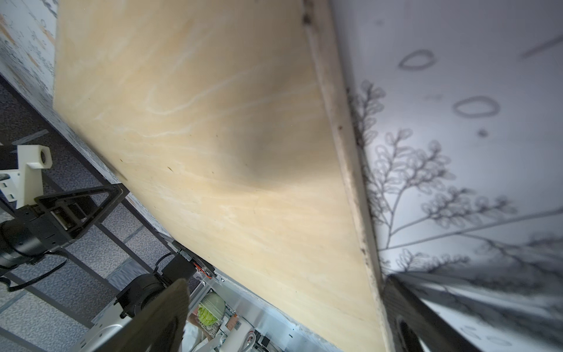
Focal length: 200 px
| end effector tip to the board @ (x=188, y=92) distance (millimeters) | 94 |
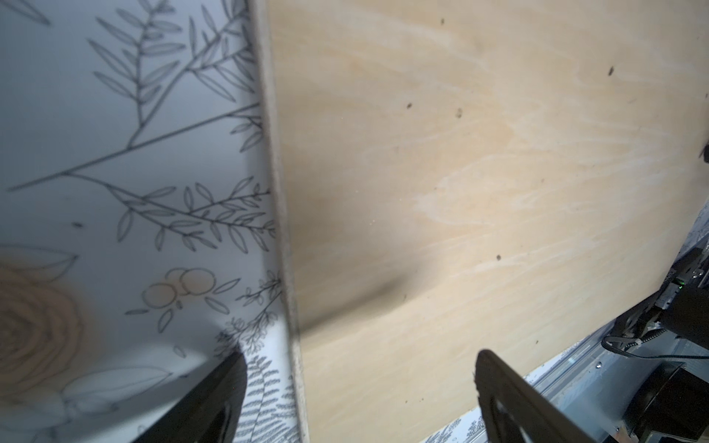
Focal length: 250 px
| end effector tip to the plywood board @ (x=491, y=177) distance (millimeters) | 91 |
